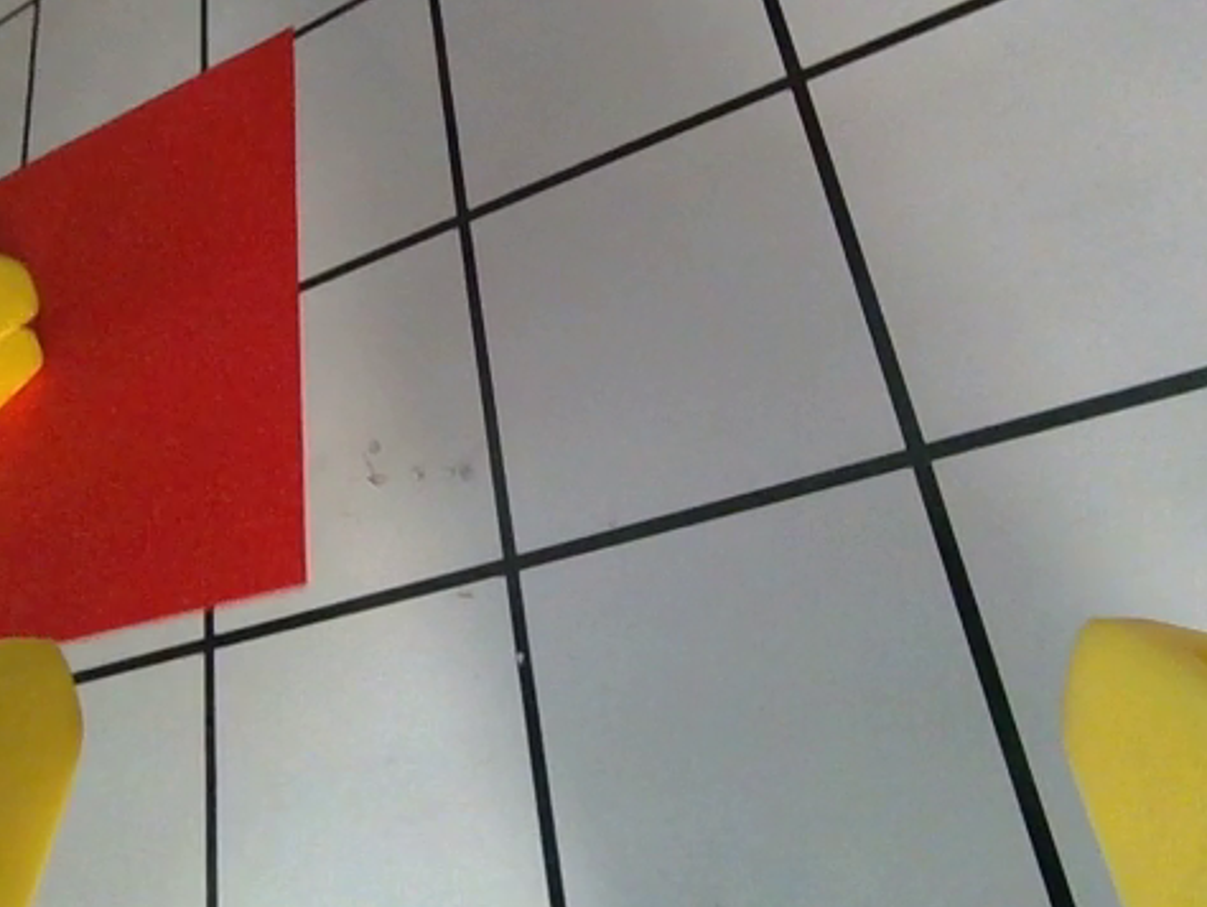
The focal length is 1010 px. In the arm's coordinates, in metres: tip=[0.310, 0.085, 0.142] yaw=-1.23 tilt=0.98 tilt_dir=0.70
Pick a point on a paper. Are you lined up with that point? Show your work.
Paper: at (146, 383)
Spot straight below the gripper: (869, 726)
Error right in the image ≈ -0.217 m
Error up in the image ≈ 0.112 m
Image right, in the arm's axes = (cos(yaw), sin(yaw)) = (cos(-1.23), sin(-1.23)) = (0.334, -0.942)
Image up, in the arm's axes = (-sin(yaw), cos(yaw)) = (0.942, 0.334)
Move = error right × image right + error up × image up = -0.217 × (0.334, -0.942) + 0.112 × (0.942, 0.334) = (0.033, 0.242) m
Goal = tip + move = (0.310, 0.085) + (0.033, 0.242) = (0.343, 0.327) m
Distance to move = √(0.033² + 0.242²) = 0.244 m
Lined up (within 0.02 m)? 0.244 ≥ 0.02, so no
